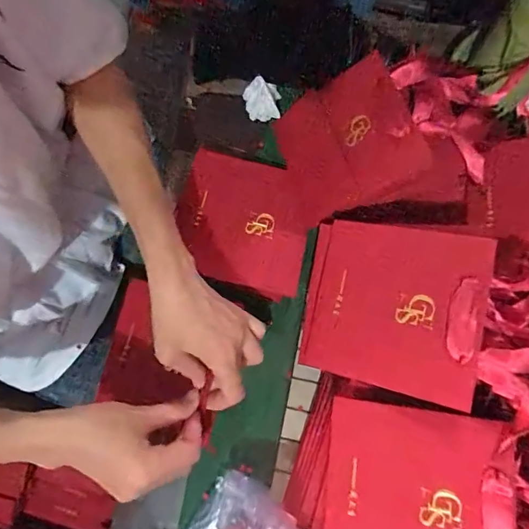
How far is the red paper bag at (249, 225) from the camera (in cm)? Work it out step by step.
Edge pixels: (176, 207), (306, 239)
Physical span: about 14.7 cm
Span in pixels = sqrt((306 - 176)^2 + (239 - 207)^2) = 134 px
Focal length: about 430 px
Depth = focal length * physical span / span in pixels = 430 * 14.7 / 134 = 47.2 cm
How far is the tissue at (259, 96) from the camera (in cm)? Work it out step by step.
Edge pixels: (260, 76), (260, 122)
Physical span: about 5.5 cm
Span in pixels = 122 - 76 = 46 px
Depth = focal length * physical span / span in pixels = 430 * 5.5 / 46 = 51.4 cm
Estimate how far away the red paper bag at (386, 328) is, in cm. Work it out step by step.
Edge pixels: (306, 296), (483, 325)
Physical span: about 15.7 cm
Span in pixels = sqrt((483 - 306)^2 + (325 - 296)^2) = 179 px
Depth = focal length * physical span / span in pixels = 430 * 15.7 / 179 = 37.7 cm
